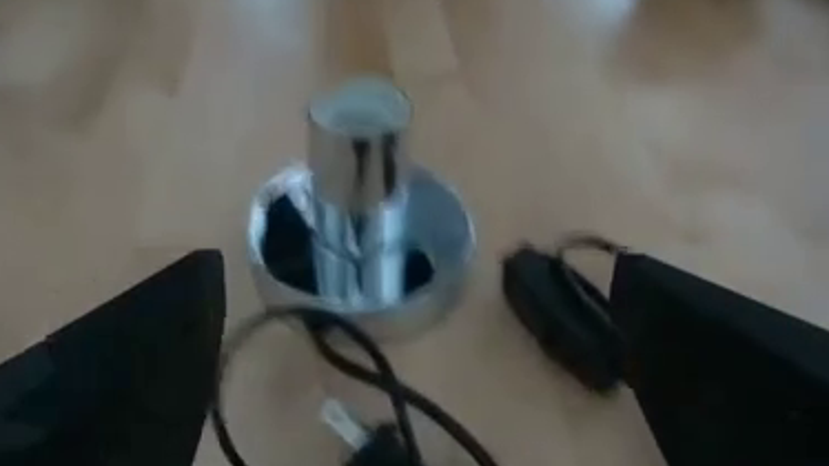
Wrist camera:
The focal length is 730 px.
| fingertip approach distance the socket seen at (362, 205) (centimeters) | 15 |
